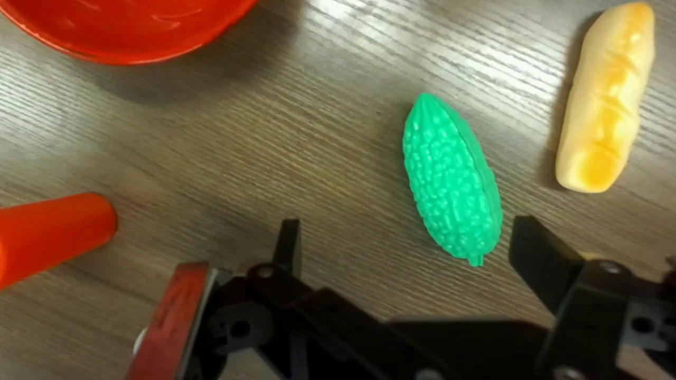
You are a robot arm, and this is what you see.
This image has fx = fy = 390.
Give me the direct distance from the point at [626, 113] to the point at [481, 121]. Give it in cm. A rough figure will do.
About 7 cm

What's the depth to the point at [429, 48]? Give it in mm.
About 227 mm

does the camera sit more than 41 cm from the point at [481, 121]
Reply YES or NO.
NO

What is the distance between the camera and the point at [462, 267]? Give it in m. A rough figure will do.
About 0.25 m

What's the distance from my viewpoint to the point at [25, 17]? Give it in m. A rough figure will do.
About 0.18 m

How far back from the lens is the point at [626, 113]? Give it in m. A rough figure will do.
About 0.20 m

